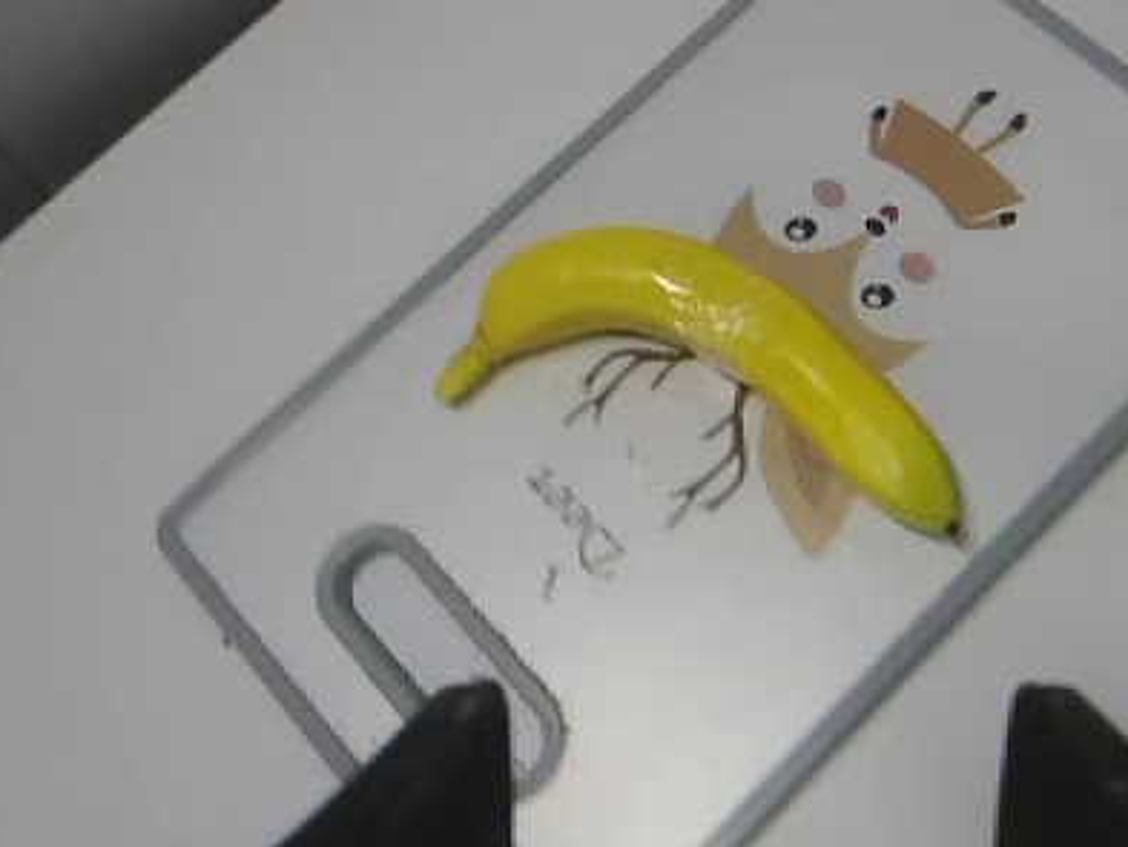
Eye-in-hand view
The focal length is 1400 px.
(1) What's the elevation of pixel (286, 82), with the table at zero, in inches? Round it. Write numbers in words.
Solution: Zero inches
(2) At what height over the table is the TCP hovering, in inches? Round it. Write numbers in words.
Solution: Thirteen inches
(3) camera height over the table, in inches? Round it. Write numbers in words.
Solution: Eighteen inches
